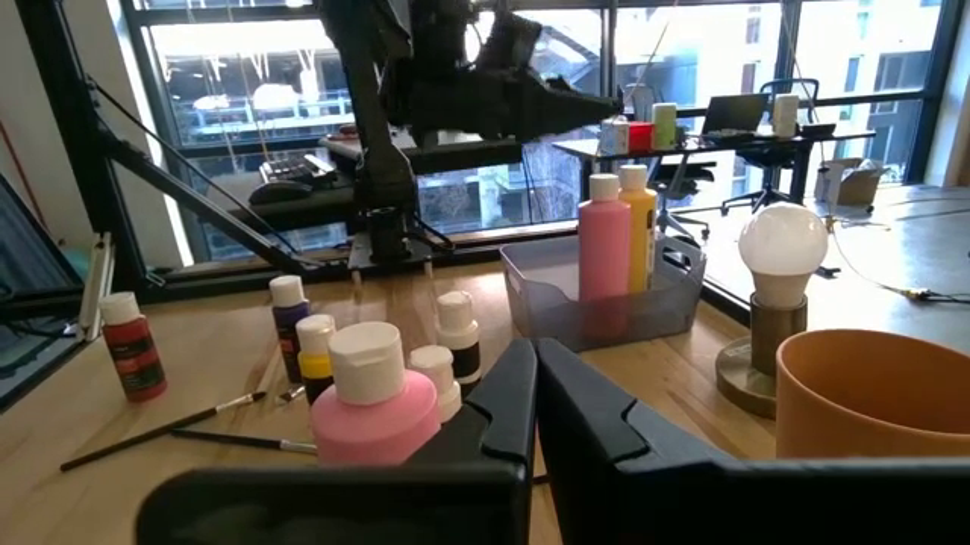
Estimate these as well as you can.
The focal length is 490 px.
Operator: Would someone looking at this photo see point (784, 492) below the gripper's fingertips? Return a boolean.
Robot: True
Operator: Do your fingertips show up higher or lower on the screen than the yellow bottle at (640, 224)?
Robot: Lower
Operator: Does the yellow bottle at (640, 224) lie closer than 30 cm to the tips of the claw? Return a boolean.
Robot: False
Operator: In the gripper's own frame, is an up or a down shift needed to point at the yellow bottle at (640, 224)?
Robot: Down
